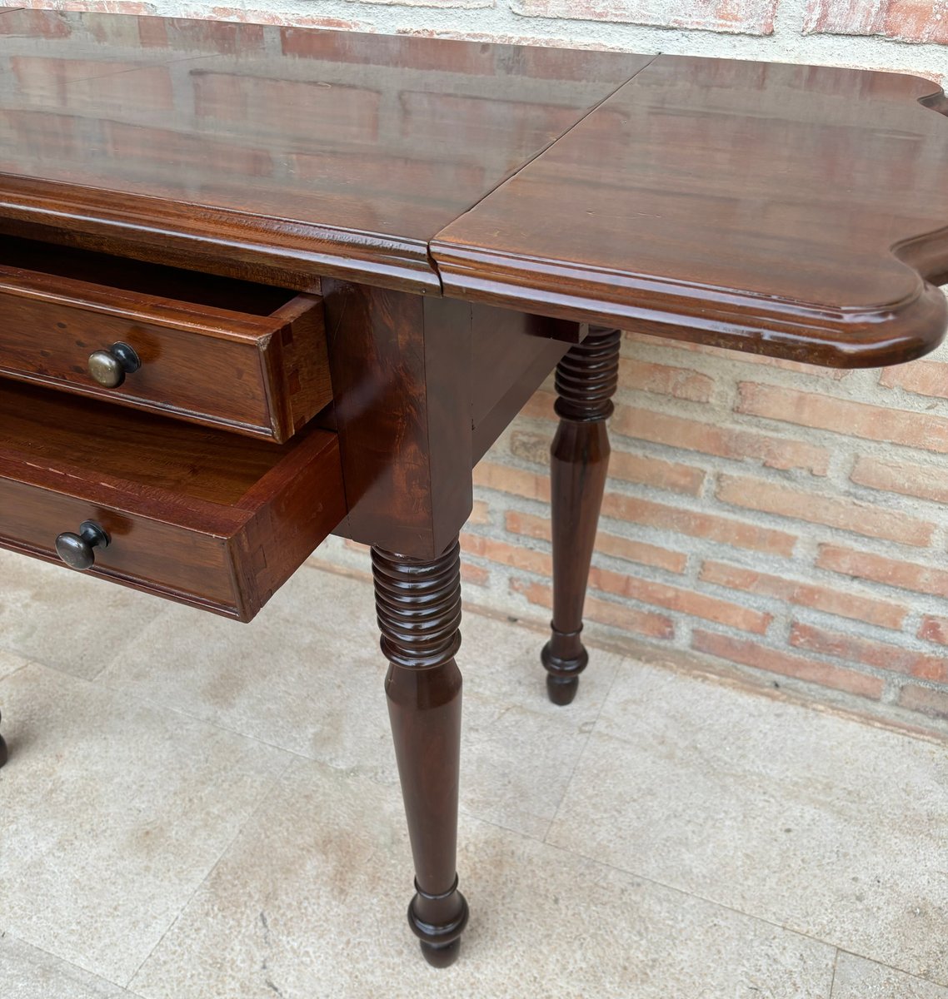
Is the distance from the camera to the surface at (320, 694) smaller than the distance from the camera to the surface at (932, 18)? No
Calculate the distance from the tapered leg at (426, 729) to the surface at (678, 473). It's about 0.55 m.
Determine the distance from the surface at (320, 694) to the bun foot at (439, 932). Close to 0.41 m.
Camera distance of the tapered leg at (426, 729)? 1.25 m from the camera.
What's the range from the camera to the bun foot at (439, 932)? Around 1.41 m.
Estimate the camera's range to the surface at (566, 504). Around 1.57 m.
